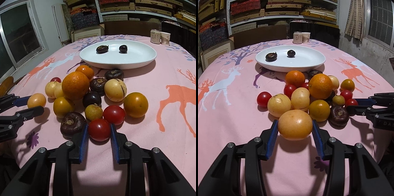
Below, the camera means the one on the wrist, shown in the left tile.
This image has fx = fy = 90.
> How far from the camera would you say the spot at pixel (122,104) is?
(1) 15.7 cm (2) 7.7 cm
1
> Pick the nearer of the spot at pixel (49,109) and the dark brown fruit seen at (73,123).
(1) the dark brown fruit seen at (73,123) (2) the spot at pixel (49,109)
1
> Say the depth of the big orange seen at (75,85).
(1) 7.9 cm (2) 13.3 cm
2
